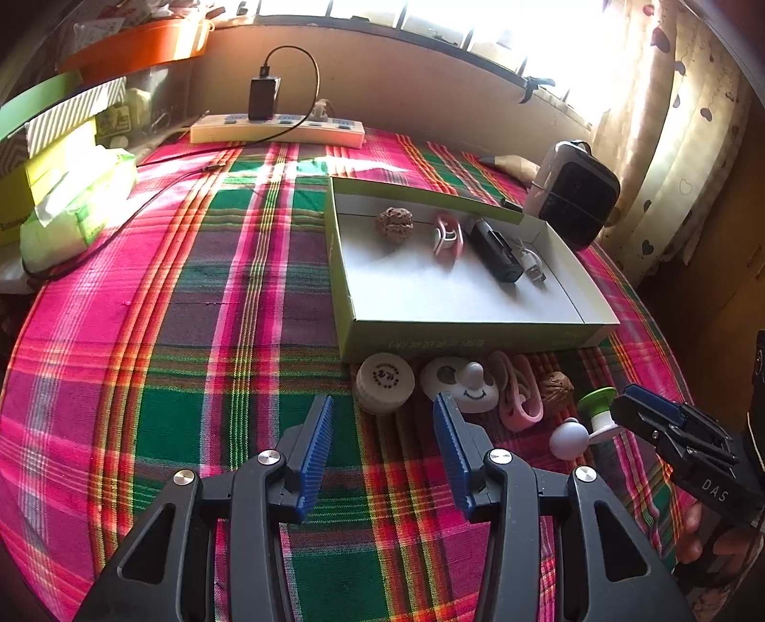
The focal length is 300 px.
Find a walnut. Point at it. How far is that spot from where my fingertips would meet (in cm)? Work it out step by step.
Where the fingertips would meet: pixel (382, 401), depth ≈ 13.1 cm
Walnut: pixel (394, 225), depth ≈ 21.0 cm
Ahead = object depth − fingertip depth = 21.0 − 13.1 = 7.9 cm
Right of the fingertips ≈ 0.9 cm
Down from the fingertips ≈ -10.8 cm
Distance = √(ahead² + right² + down²) = √(7.9² + 0.9² + (-10.8)²) = 13.4 cm
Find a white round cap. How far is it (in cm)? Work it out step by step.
Position in the image: (383, 385)
Edge pixels: (367, 410), (400, 356)
Apparent span = √((400 − 367)² + (410 − 356)²) = 63 px
Real span ≈ 3.0 cm
Depth = focal length × real span ÷ apparent span = 300 × 3.0 ÷ 63 = 14.3 cm
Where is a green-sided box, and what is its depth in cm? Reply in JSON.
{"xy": [410, 303], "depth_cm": 19.3}
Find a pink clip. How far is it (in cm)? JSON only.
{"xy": [447, 234], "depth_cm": 23.7}
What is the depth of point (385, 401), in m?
0.128
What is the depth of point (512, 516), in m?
0.052
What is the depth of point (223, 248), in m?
0.185
